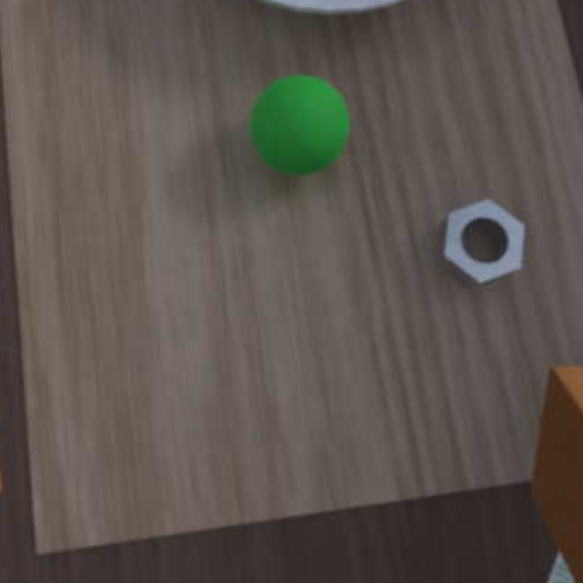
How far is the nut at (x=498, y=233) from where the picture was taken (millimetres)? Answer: 404
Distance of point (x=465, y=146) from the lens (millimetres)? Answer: 424
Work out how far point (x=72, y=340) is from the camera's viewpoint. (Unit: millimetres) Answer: 391
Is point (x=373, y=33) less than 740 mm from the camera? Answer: yes
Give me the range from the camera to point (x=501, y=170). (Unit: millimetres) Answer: 422
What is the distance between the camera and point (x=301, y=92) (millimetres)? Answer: 370
